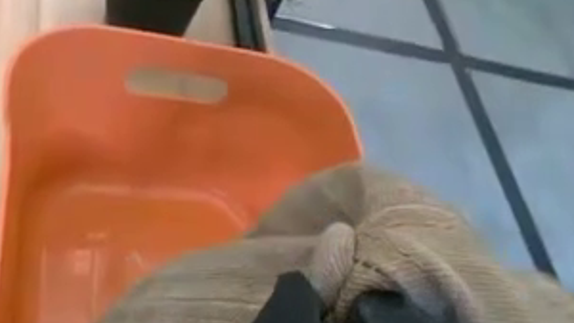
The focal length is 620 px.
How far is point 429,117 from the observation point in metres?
2.123

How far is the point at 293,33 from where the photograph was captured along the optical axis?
2139mm

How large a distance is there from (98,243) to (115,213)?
0.085 ft

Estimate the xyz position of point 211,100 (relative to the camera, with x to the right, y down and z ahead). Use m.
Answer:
(-0.046, -0.036, 0.375)

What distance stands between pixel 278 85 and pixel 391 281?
0.280m

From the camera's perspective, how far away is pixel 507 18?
274.9cm

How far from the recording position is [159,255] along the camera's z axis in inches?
15.44

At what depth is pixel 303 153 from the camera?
385mm

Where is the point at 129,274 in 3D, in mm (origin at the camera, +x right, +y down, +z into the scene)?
(-98, 70, 376)

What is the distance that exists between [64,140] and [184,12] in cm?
16.4

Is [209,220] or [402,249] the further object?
[209,220]

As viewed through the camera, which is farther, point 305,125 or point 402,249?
point 305,125

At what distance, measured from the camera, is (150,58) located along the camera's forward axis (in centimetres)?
34.8

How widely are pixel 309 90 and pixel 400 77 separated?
1888 millimetres

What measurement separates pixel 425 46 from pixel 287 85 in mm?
2105

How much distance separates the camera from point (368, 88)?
2.101 m

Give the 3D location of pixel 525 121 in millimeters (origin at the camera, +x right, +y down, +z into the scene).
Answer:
(865, -143, 2328)

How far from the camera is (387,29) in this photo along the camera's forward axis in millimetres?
2361

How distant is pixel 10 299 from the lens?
12.84 inches

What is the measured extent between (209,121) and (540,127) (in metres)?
2.183
